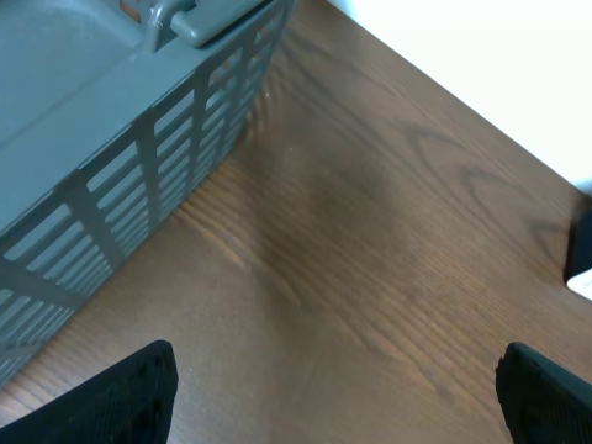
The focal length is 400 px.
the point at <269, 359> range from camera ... 36.1 cm
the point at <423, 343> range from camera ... 39.9 cm
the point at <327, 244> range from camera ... 41.0 cm
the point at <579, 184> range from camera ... 52.3 cm
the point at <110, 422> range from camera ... 7.4 cm
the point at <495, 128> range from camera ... 52.2 cm
